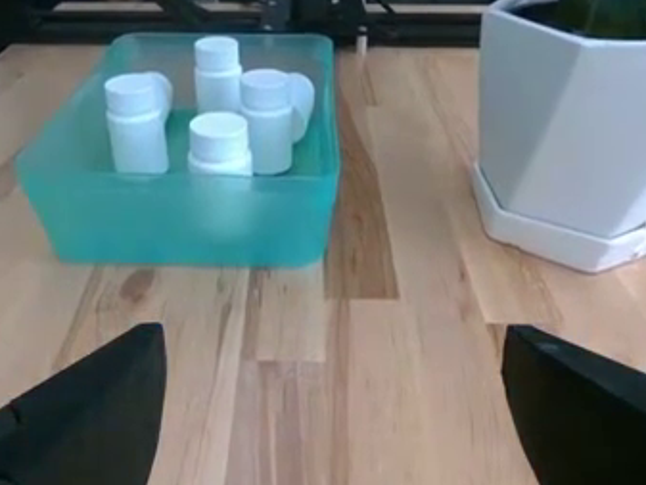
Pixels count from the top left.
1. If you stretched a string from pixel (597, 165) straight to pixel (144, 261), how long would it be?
26.5 centimeters.
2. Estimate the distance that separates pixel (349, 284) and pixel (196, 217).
9.8 centimeters.
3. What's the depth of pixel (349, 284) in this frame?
37.2 centimeters.
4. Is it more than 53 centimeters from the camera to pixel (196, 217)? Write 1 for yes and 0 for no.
0
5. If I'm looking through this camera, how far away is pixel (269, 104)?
45.1 centimeters.
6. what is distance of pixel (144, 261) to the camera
37.4 centimeters.
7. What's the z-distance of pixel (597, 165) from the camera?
35.1 centimeters.
